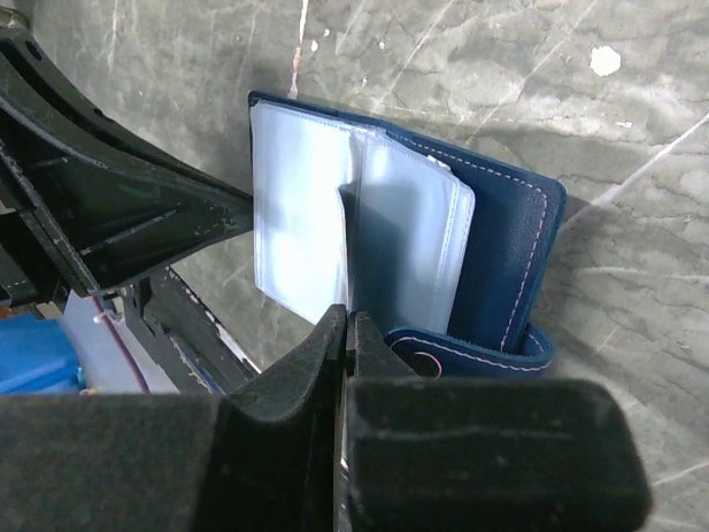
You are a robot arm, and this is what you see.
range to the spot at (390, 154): 15.3 centimetres
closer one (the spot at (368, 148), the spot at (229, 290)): the spot at (368, 148)
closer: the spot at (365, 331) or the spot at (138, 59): the spot at (365, 331)
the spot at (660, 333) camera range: 12.3 centimetres
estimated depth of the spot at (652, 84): 10.8 centimetres
